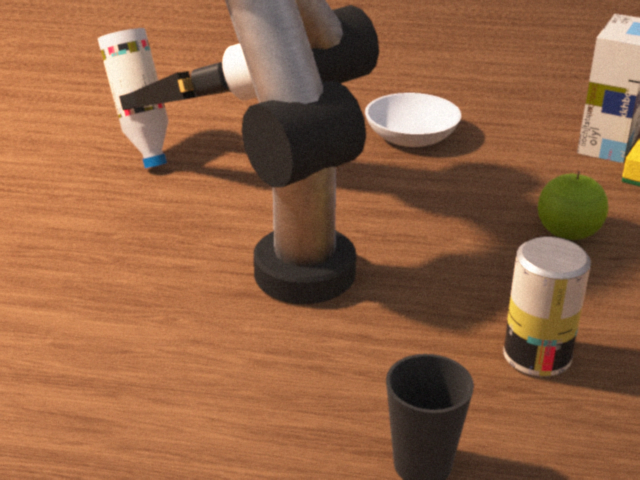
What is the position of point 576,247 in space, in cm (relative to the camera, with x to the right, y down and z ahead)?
(23.6, 0.7, 85.3)

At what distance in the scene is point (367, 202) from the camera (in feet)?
3.806

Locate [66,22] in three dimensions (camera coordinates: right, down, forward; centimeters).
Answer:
(-46.7, -40.1, 170.4)

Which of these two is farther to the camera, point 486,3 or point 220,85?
point 486,3

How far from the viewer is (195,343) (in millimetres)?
927

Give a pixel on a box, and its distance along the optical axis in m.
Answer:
[613,92], 1.206 m

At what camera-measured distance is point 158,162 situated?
1209 millimetres

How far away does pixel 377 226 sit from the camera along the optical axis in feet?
3.650

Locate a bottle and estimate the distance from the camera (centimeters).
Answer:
(129, 78), 117.6 centimeters

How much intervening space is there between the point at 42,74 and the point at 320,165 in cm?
76.8

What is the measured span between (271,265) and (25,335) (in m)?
0.260

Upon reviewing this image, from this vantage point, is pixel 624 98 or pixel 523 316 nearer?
pixel 523 316

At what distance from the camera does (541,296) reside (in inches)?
32.77

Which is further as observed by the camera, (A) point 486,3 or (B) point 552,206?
(A) point 486,3

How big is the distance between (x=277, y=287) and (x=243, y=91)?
271 millimetres

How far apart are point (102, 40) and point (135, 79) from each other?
0.214 ft

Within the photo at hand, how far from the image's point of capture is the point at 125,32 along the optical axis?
1.170 meters

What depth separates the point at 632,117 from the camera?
1213 millimetres

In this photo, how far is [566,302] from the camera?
0.834 m
